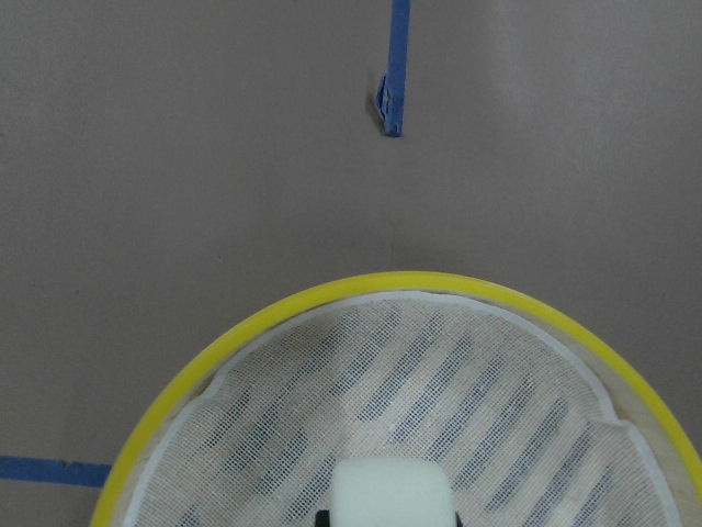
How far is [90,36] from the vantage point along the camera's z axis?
267 millimetres

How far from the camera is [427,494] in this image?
0.134m

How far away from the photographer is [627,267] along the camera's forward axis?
256mm

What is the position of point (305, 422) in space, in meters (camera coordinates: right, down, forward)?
(-0.019, 0.064, 0.210)

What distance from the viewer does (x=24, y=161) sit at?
252mm

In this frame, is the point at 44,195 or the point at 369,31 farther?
the point at 369,31

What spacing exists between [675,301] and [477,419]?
12.5 cm

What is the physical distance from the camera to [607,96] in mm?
274

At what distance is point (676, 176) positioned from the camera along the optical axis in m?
0.267

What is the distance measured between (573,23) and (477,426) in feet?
0.736

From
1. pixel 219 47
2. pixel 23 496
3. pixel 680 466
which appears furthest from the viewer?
pixel 219 47

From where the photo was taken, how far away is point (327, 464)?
208mm

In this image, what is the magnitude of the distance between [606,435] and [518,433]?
1.36 inches

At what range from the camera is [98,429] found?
229 millimetres

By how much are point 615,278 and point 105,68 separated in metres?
0.281

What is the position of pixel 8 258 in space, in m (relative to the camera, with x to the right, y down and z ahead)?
(-0.163, -0.004, 0.242)

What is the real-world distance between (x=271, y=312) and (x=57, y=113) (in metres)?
0.170

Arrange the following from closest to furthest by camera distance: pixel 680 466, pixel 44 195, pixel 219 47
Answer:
pixel 680 466 → pixel 44 195 → pixel 219 47

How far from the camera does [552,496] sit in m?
0.207

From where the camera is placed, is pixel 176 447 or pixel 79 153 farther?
pixel 79 153

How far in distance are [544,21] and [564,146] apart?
74 millimetres

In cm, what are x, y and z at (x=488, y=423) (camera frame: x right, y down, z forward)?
(5.7, 6.5, 21.3)
